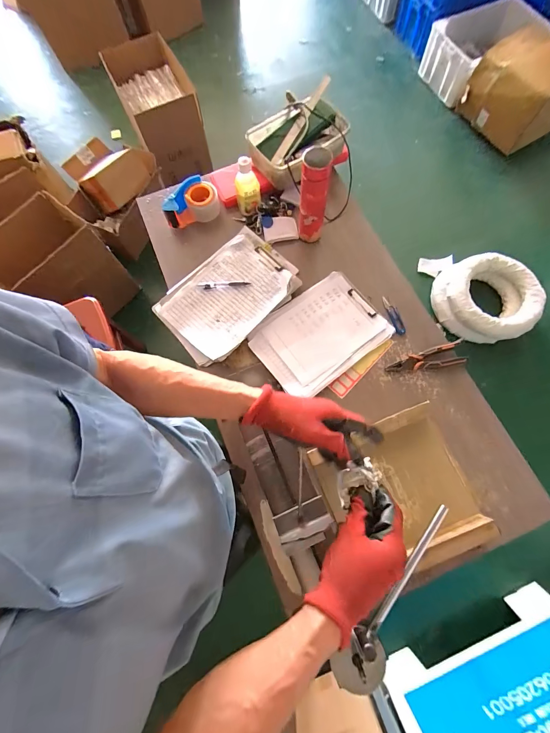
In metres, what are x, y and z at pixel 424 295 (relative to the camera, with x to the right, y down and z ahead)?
(0.729, -0.347, 1.427)

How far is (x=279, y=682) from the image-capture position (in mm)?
266

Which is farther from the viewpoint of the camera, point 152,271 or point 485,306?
point 152,271

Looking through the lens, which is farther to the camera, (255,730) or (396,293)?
(396,293)

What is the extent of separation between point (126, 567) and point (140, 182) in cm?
153.4

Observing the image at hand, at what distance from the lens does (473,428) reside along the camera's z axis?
65.6 cm

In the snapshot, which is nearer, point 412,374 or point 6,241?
point 412,374

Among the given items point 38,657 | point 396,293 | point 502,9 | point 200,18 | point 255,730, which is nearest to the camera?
point 38,657

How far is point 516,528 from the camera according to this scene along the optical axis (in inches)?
23.39

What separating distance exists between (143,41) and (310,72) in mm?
963

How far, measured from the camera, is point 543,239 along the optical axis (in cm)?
174.1

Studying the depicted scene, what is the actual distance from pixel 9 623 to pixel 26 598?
11 mm

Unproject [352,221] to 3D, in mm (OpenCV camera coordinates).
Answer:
(231, -436, 879)

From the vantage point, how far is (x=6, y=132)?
125.5 cm

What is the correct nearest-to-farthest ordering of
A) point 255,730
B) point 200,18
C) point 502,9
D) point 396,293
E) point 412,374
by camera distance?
point 255,730
point 412,374
point 396,293
point 502,9
point 200,18

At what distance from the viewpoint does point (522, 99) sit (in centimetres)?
129.2

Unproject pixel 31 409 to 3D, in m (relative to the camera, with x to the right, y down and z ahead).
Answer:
(-0.176, 0.031, 0.212)

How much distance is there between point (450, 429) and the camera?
66.6 cm

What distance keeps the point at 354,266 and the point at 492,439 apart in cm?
61.8

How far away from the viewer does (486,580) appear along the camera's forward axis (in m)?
1.22

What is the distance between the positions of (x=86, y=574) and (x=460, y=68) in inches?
86.98

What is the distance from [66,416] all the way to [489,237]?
95.51 inches

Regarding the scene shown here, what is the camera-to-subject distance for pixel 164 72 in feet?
4.73
